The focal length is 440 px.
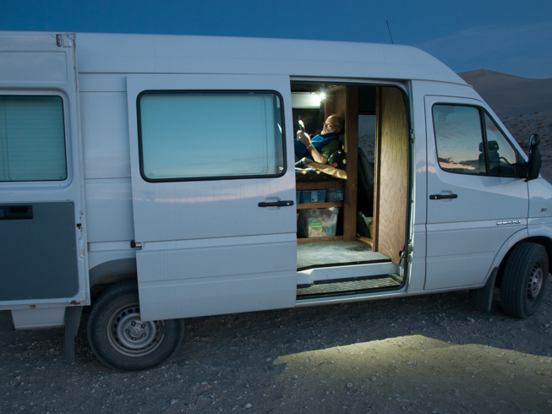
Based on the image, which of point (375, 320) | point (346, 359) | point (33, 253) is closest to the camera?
point (33, 253)

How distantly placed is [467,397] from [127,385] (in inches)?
103

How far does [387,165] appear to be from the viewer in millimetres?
4870

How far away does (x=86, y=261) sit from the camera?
3.23m

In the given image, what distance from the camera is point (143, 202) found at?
3.29 meters

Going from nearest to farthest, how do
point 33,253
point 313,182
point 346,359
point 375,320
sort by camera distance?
point 33,253 → point 346,359 → point 375,320 → point 313,182

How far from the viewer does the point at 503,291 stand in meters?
4.63

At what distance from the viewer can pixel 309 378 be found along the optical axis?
11.7ft

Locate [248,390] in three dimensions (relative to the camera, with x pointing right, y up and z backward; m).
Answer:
(-0.21, -1.43, -3.42)

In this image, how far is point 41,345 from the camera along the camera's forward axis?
409 centimetres

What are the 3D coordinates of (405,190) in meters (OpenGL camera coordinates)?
(1.26, 0.16, -4.38)

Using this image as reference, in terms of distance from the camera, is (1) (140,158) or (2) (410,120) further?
(2) (410,120)

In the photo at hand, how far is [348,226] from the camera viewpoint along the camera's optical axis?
20.1 feet

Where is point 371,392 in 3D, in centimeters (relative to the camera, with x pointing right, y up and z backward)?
(72, -141, -338)

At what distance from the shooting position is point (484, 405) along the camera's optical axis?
323 cm

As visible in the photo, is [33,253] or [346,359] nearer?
[33,253]

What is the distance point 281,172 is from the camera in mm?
3619

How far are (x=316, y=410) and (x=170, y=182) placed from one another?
1.98m

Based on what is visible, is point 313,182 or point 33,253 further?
point 313,182

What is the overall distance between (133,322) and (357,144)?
387cm

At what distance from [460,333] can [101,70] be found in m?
4.01

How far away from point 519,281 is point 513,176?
41.9 inches

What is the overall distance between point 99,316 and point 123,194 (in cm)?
99
